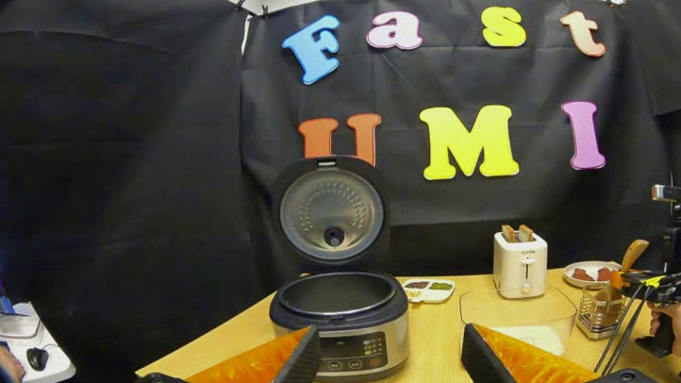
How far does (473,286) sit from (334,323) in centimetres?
54.2

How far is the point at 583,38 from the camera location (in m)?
0.771

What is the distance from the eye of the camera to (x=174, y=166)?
3.022 feet

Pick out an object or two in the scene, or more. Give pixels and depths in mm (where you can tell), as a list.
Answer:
- spoon (633,254): 296 mm
- rice cooker (340,322): 374 mm
- wire chopstick holder (601,312)

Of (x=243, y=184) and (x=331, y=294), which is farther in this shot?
(x=243, y=184)

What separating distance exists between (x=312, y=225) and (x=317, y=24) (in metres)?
1.060

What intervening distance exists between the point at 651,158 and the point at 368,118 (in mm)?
1153

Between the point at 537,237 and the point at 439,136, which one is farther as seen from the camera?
the point at 439,136

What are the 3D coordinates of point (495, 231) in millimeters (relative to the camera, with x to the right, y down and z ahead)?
(529, 158, 923)

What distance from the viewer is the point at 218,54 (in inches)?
41.36

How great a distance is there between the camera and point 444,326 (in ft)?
1.782

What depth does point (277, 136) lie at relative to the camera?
44.77 inches

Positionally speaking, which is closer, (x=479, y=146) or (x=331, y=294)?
(x=331, y=294)

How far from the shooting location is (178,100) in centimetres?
92.8

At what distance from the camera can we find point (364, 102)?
1.068 meters

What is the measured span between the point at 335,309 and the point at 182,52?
3.673 ft

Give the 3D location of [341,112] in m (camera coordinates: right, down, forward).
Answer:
(-0.002, -0.333, 1.090)

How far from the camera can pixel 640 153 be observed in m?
0.698
